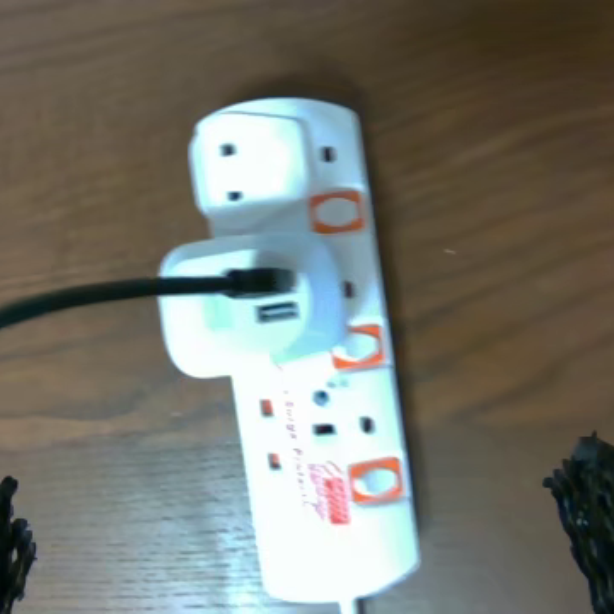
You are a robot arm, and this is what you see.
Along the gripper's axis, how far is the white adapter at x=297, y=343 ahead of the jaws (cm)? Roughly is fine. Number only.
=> 10
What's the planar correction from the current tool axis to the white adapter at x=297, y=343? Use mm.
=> right: 11, down: 20
